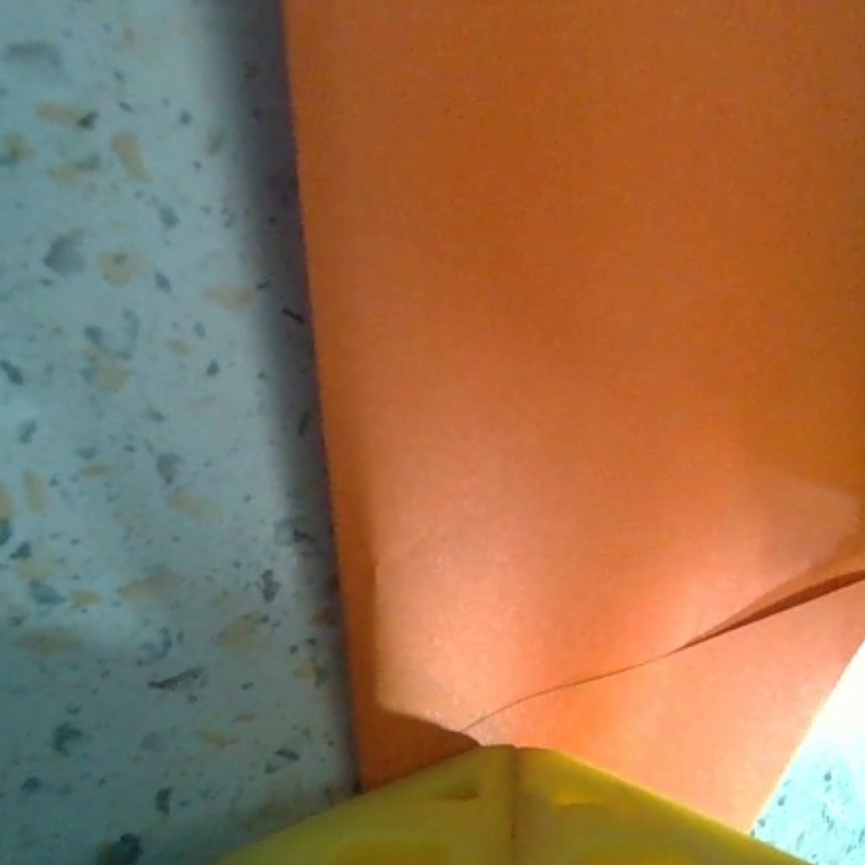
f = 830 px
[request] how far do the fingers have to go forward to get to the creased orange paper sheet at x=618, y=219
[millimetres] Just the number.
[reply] 25
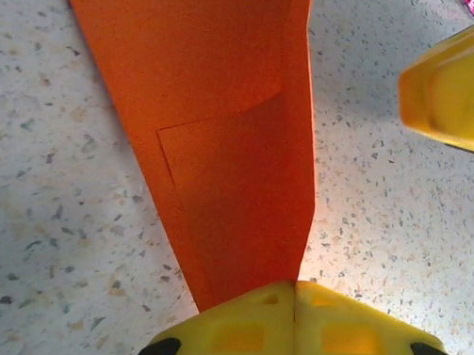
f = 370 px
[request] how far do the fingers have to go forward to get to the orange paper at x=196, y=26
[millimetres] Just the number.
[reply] 64
